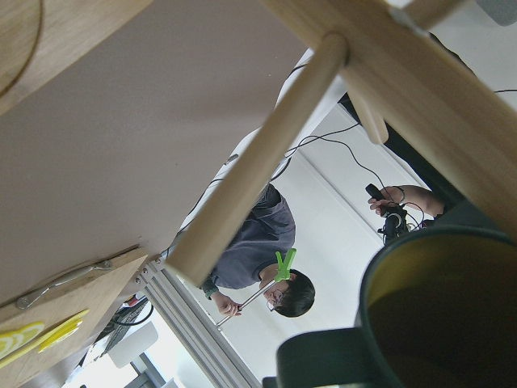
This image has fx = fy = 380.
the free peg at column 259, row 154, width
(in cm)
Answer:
1.0 cm or so.
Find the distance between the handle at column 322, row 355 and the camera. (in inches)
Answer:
The depth is 4.5 in.
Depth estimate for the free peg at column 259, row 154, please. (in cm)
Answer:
It's 10.4 cm away.
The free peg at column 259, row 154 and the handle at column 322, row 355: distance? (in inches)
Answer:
My estimate is 2.5 in.
